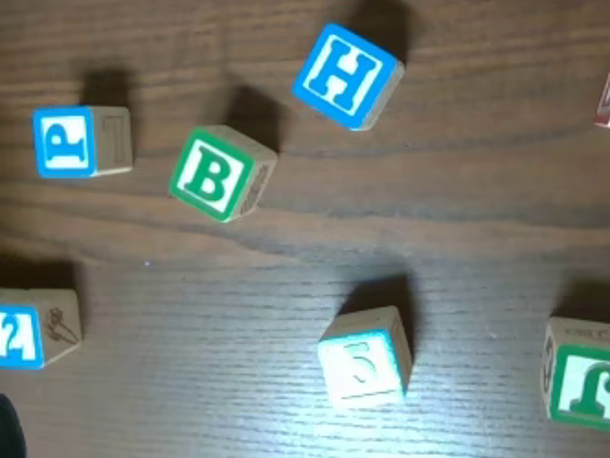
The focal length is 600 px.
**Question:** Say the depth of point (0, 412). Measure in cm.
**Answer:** Point (0, 412) sits about 9.1 centimeters away.

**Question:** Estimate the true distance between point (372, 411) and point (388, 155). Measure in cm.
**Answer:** Approximately 11.5 centimeters.

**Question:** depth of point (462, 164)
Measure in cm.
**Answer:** It's 24.1 centimeters away.

